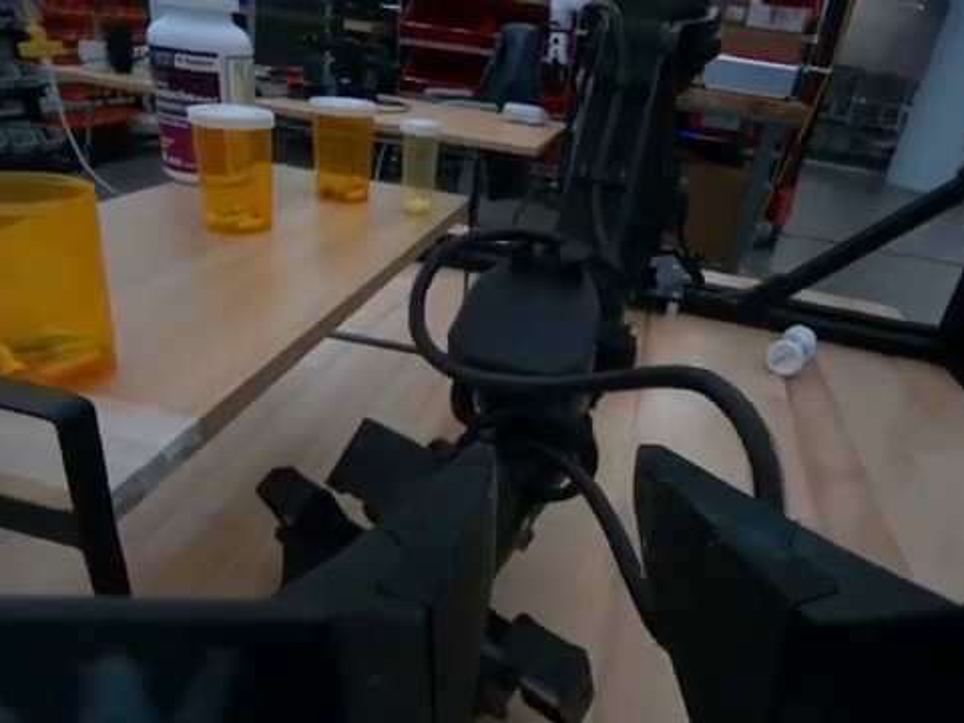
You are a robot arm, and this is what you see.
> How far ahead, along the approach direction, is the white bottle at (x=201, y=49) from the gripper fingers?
36.7 cm forward.
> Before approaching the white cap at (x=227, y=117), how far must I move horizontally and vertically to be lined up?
Approximately 16.7 cm left and 6.4 cm up.
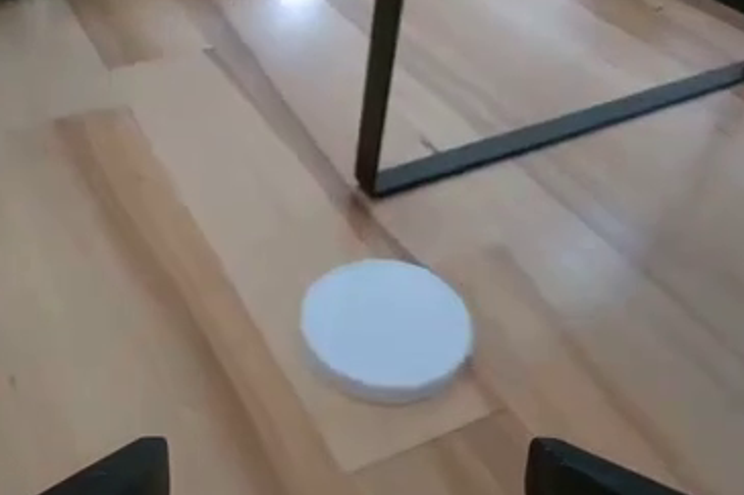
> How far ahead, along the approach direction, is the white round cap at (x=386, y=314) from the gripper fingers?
7.3 cm forward.
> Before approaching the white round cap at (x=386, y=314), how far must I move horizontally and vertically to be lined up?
Approximately 1.4 cm right and 0.2 cm up.
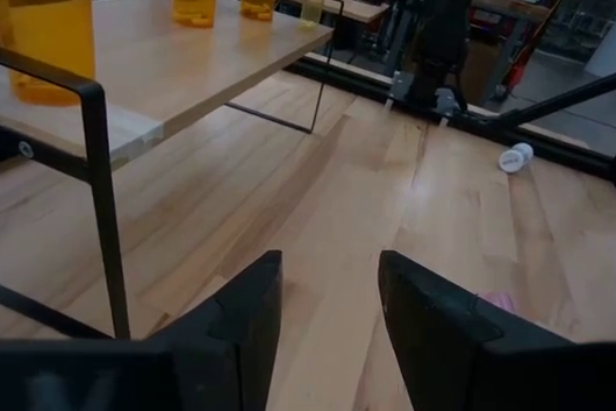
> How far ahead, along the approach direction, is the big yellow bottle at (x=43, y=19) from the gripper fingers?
9.0 cm forward.
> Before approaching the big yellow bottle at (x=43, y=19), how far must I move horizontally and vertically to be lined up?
Approximately 12.6 cm left and 7.7 cm up.
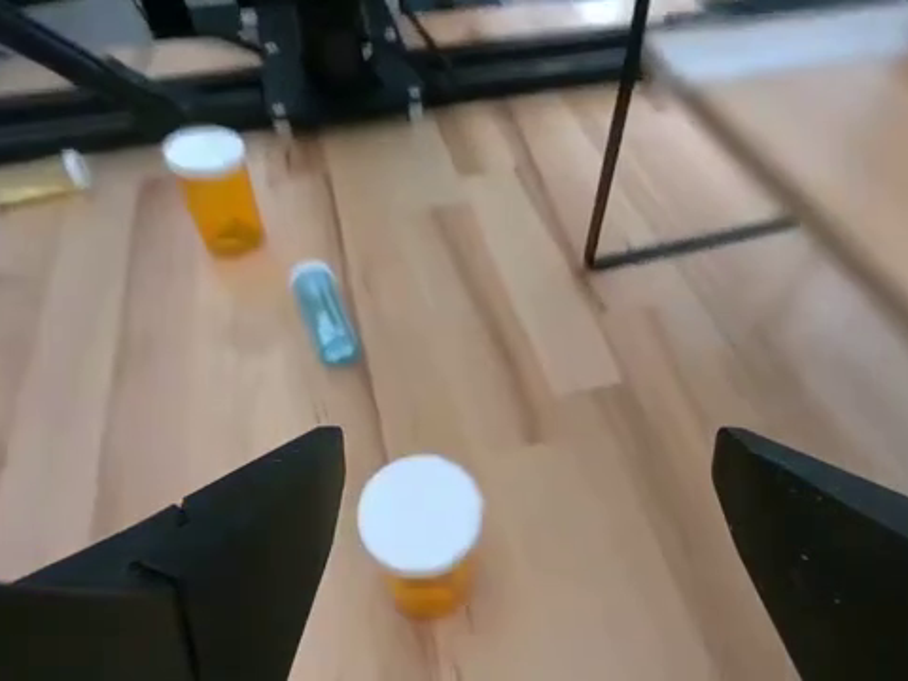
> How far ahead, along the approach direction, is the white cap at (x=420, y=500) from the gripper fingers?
9.1 cm forward.
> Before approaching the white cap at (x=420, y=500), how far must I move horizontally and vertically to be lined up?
Approximately 3.2 cm left and 7.5 cm down.
